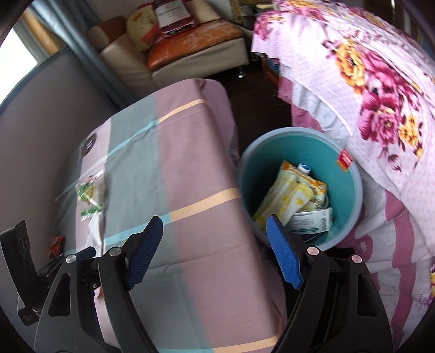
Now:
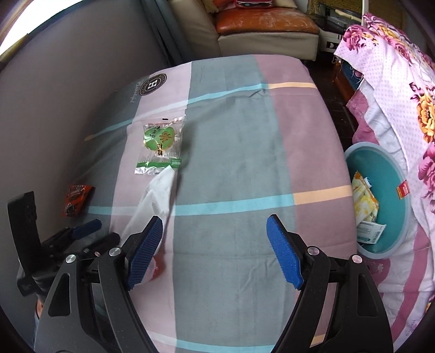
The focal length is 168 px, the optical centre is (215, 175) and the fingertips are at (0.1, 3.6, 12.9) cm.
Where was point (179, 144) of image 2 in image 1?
[102, 192]
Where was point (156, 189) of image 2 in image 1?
[92, 229]
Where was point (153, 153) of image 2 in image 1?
[86, 203]
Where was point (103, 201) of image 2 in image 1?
[71, 245]
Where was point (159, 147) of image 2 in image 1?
[88, 199]
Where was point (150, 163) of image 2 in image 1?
[88, 211]
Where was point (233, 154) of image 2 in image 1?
[131, 192]
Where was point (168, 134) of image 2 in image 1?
[92, 188]
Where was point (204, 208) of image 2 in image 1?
[118, 237]
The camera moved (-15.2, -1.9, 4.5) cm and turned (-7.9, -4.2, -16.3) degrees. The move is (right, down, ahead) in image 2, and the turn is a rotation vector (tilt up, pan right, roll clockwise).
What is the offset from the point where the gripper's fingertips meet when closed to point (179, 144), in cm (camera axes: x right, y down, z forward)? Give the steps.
Match in image 1: (102, 192)
Lens distortion: too large to triangulate
Estimated depth ~ 25.0 cm
Right of the camera ~ -5.4 cm
Down from the camera ~ -4.8 cm
From the fingertips = (right, down, depth) - fingertips = (-5.4, -4.8, 25.0) - (0.1, 3.6, 12.9) = (-5.5, -8.4, 12.1) cm
Would closing now pinch that exact spot? no
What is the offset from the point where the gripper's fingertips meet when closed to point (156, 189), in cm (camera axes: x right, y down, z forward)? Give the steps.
Match in image 1: (92, 229)
Lens distortion: too large to triangulate
Estimated depth ~ 23.1 cm
Right of the camera ~ -8.5 cm
Down from the camera ~ 2.0 cm
From the fingertips = (right, down, depth) - fingertips = (-8.5, 2.0, 23.1) - (0.1, 3.6, 12.9) = (-8.6, -1.6, 10.2) cm
Would closing now pinch that exact spot? no
